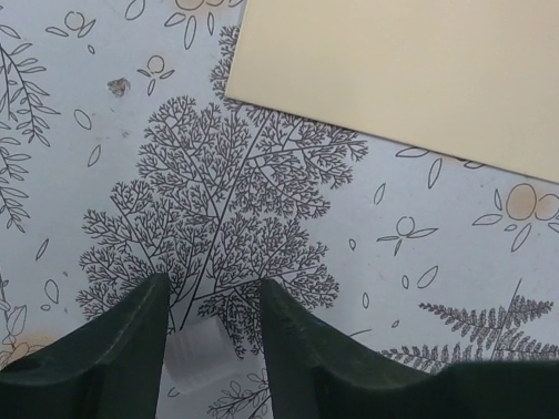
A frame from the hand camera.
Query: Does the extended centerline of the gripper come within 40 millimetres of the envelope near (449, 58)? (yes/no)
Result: No.
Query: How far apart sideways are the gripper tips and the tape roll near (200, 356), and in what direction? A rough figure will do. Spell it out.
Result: Five millimetres to the left.
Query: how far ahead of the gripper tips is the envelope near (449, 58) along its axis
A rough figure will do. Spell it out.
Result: Fifty-one millimetres.
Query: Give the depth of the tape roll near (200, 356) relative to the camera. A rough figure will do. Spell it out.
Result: One hundred fifty-seven millimetres.
